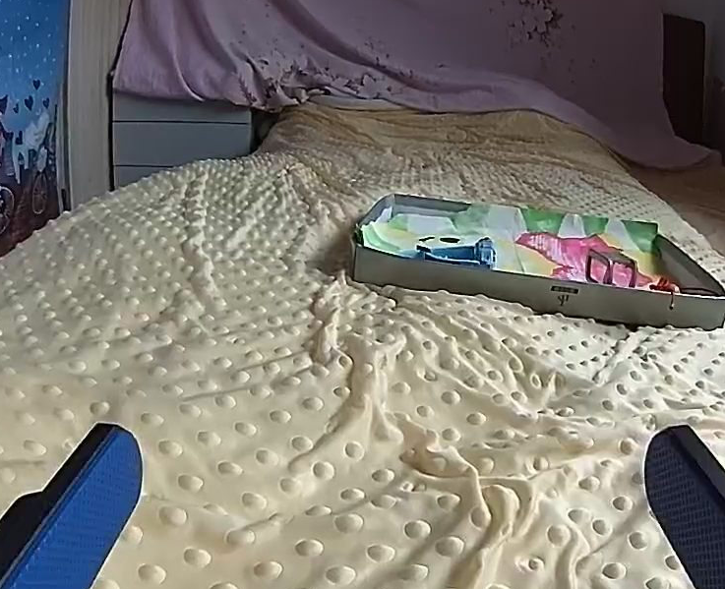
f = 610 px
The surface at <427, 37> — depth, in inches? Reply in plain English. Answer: The camera is separated from the surface at <427, 37> by 68.0 in.
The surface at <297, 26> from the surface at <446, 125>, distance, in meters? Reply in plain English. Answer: The distance from the surface at <297, 26> to the surface at <446, 125> is 0.553 m.
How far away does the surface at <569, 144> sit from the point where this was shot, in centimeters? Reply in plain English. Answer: Relative to the camera, the surface at <569, 144> sits at a depth of 144.3 cm.
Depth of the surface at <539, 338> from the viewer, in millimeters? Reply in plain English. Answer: In camera coordinates, the surface at <539, 338> has a depth of 441 mm.
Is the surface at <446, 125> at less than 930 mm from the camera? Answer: no
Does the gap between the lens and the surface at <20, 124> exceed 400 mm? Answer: yes
